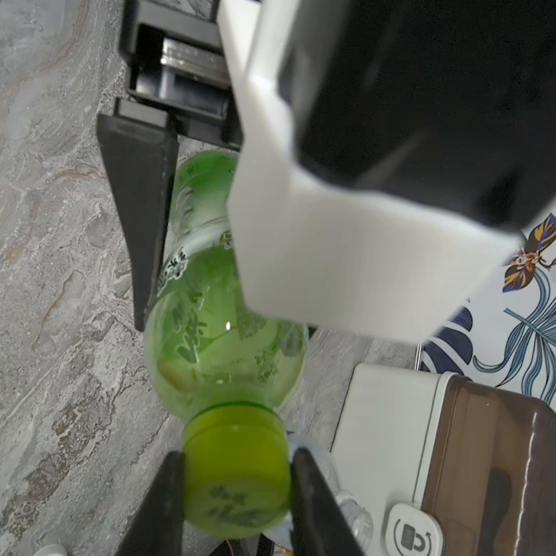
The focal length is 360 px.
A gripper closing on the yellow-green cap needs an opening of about 2.5cm.
